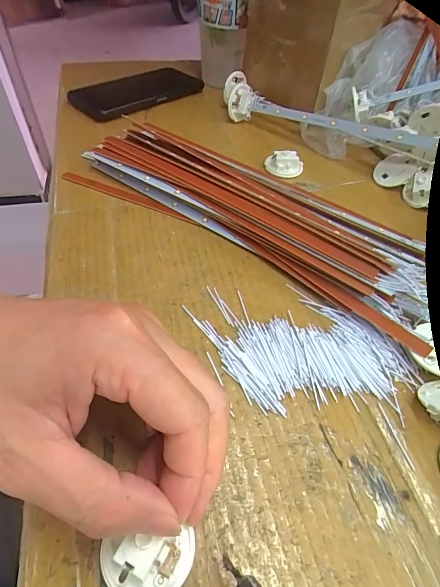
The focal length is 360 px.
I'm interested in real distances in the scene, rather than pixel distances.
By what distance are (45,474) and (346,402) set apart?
15.5 centimetres

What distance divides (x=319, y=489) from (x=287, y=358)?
7.1 cm

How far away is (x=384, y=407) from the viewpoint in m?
0.205

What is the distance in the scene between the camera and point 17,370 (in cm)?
12.5

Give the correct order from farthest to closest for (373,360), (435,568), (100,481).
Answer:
(373,360) → (435,568) → (100,481)

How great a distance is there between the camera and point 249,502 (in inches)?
6.76

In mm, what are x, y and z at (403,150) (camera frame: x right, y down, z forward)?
(182, -142, 360)

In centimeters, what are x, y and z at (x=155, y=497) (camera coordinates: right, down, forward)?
(-2.5, 7.9, 13.9)

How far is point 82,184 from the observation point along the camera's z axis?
1.102ft

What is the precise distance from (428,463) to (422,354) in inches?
2.33

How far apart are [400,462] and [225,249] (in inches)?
7.09

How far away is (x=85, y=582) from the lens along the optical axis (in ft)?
0.487

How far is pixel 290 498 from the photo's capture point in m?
0.174

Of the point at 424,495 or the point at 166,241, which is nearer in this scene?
the point at 424,495

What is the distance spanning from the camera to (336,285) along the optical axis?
9.80 inches

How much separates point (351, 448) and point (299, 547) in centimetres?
5.5

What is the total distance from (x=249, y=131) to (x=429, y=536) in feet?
1.330

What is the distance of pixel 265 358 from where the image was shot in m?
0.219

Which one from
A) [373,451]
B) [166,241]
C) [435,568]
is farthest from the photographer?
[166,241]

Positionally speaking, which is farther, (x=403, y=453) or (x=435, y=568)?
(x=403, y=453)

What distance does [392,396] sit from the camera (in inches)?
8.25

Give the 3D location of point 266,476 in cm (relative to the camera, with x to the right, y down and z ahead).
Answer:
(2.3, 9.1, 18.0)

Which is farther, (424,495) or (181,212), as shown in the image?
(181,212)
